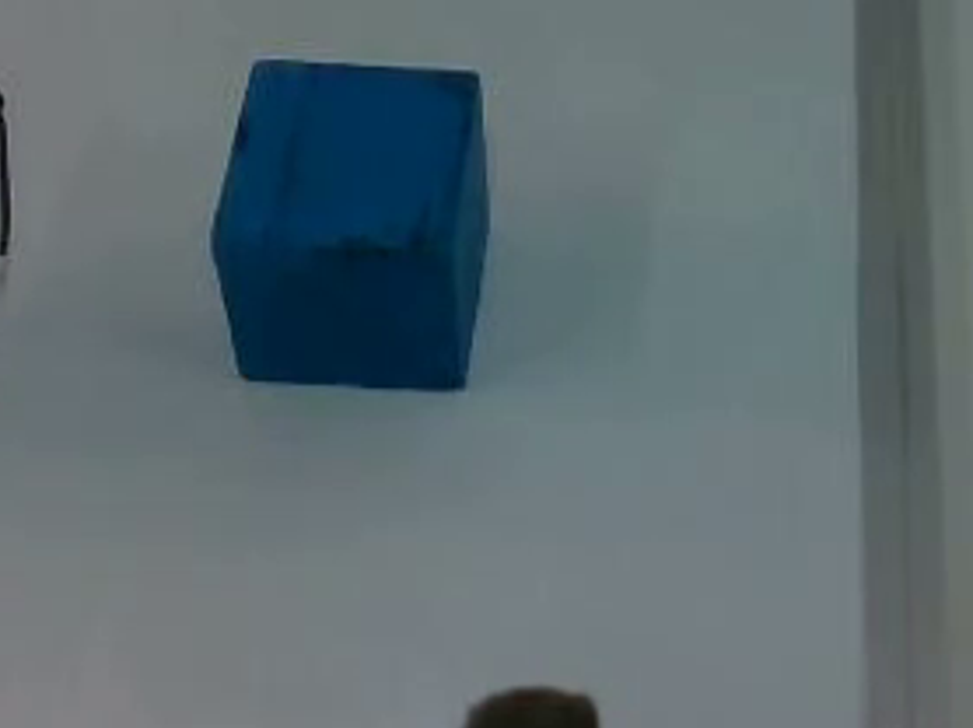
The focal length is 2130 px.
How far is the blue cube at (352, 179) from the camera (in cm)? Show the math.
Physical size ≈ 6.9 cm
Endpoints: (341, 384), (359, 66)
Size in pixels = √((359 - 341)² + (384 - 66)²) = 319 px
Distance from the camera = focal length · physical size / size in pixels = 2130 · 6.9 / 319 = 46.1 cm
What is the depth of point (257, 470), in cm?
45.2
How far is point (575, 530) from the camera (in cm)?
44.2
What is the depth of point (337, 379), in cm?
46.2
